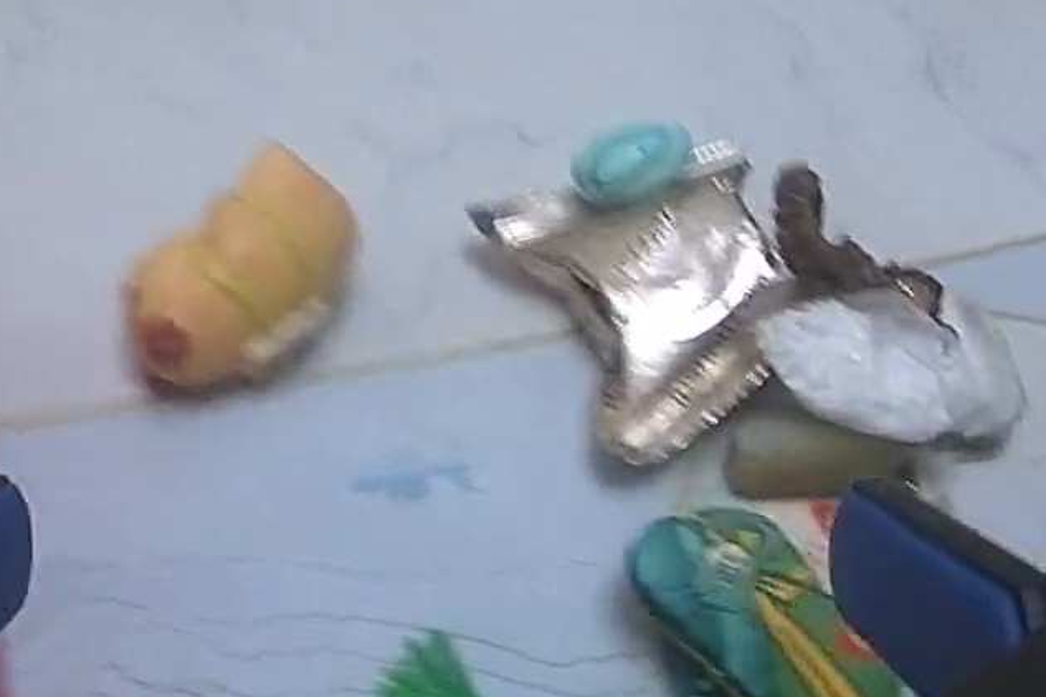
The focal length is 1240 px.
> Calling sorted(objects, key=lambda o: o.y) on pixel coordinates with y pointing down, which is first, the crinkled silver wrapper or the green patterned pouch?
the crinkled silver wrapper
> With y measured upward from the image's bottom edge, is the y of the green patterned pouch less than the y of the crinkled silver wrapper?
yes
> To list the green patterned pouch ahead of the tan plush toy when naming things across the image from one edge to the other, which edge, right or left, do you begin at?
right
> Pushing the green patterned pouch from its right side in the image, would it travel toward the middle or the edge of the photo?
the middle
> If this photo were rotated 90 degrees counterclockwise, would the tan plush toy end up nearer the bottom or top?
bottom
